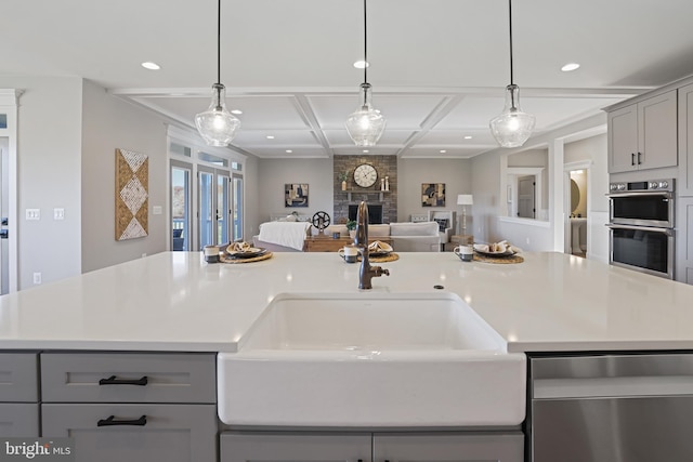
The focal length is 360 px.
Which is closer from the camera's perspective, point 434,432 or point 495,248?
point 434,432

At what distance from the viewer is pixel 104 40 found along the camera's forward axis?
293 cm

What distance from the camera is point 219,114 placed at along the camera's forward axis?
228 centimetres

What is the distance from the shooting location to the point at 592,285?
1423mm

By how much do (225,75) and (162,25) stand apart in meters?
0.99

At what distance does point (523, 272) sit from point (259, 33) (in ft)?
8.40

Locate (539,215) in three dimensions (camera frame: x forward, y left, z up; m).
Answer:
(8.74, -4.74, 0.37)

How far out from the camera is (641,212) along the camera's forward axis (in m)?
3.55

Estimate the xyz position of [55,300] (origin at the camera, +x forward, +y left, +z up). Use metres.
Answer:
(1.20, 0.98, -0.23)

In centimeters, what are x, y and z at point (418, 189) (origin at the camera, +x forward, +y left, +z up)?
(1002, -202, 116)

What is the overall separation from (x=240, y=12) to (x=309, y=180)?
24.6 feet

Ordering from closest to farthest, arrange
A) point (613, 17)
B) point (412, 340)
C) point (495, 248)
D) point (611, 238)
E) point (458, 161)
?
1. point (412, 340)
2. point (495, 248)
3. point (613, 17)
4. point (611, 238)
5. point (458, 161)

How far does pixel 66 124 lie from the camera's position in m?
3.79

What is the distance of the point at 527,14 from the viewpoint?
2506 mm

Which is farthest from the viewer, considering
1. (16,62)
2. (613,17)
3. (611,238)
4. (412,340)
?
(611,238)

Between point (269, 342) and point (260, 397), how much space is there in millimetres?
319

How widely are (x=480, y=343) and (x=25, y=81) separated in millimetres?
5019

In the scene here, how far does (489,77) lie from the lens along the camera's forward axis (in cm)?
374

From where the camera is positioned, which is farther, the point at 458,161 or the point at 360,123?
the point at 458,161

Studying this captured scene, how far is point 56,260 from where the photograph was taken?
381 centimetres

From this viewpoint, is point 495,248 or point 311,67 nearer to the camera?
point 495,248

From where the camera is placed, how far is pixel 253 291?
4.32ft

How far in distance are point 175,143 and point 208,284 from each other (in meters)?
5.16
